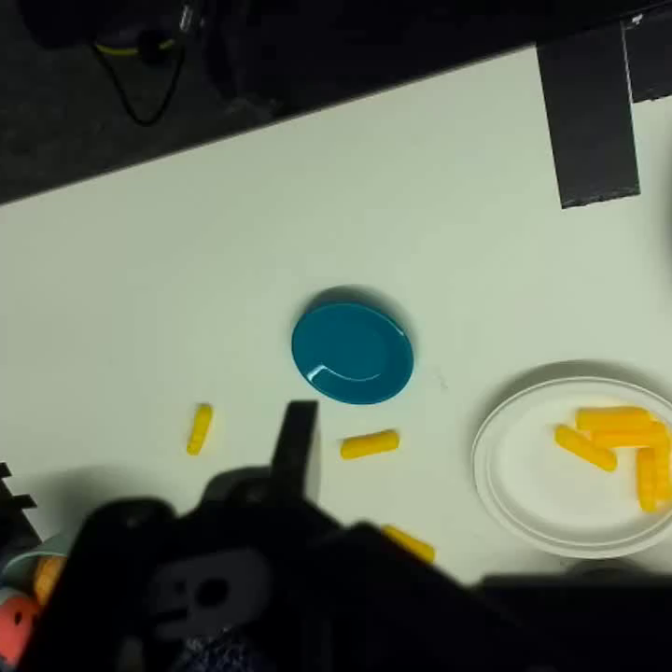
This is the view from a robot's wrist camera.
**the blue dish at (351,350), width
Use cm. A rough figure will do. Just the number.**
10

**What is the depth value of the table at (77,280)? Use cm. A rough figure will do. Just the number.**
58

**How far from the camera would you say the blue dish at (351,350) is? Use cm. A rough figure will do. Just the number.**
55

**What's the depth of the plate at (539,495) in this frame? Use cm. A rough figure will do. Just the number.**
58

